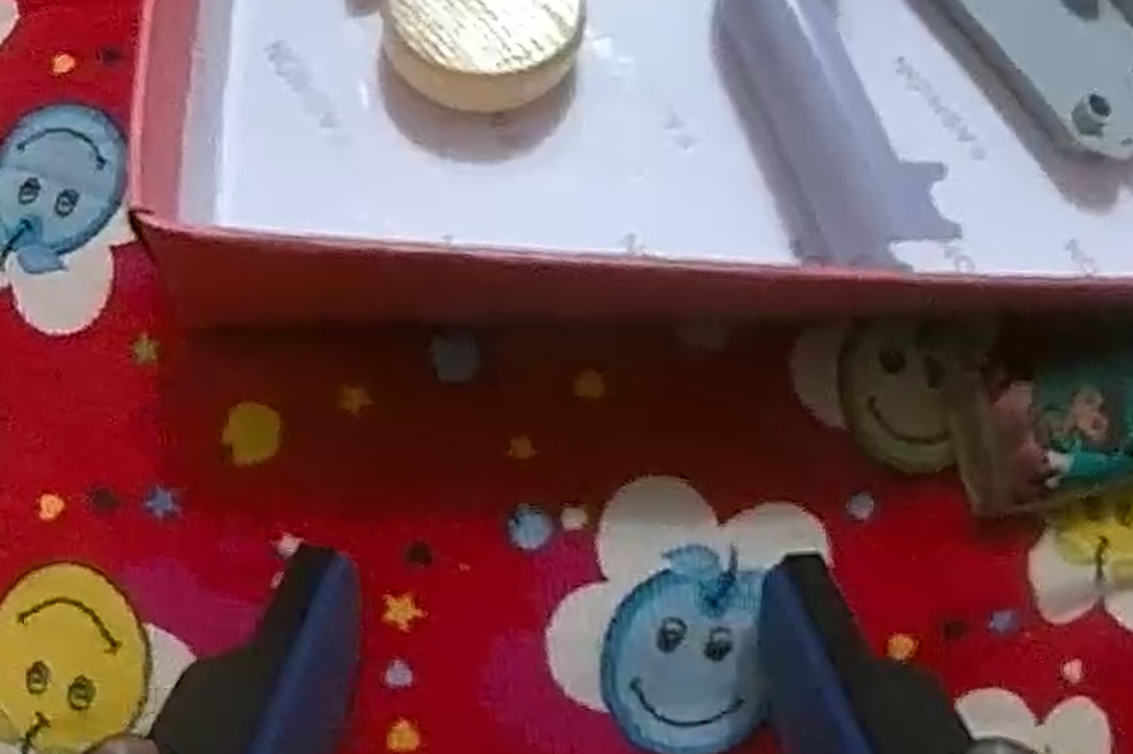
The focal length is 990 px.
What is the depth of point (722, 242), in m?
0.145
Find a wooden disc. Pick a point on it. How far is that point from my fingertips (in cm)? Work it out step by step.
Where the fingertips would meet: at (551, 578), depth ~ 13.1 cm
Wooden disc: at (484, 18), depth ~ 14.2 cm
Forward = object depth - fingertip depth = 14.2 - 13.1 = 1.1 cm
Right of the fingertips ~ -1.0 cm
Down from the fingertips ~ -8.0 cm
Distance = sqrt(forward**2 + right**2 + down**2) = sqrt(1.1**2 + (-1.0)**2 + (-8.0)**2) = 8.1 cm
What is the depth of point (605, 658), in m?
0.124
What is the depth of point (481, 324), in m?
0.139
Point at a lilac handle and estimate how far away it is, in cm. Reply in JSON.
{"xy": [811, 76], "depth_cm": 14.0}
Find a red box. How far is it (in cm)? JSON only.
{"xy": [432, 274], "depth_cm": 11.1}
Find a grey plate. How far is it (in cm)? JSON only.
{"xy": [1056, 12], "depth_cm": 16.9}
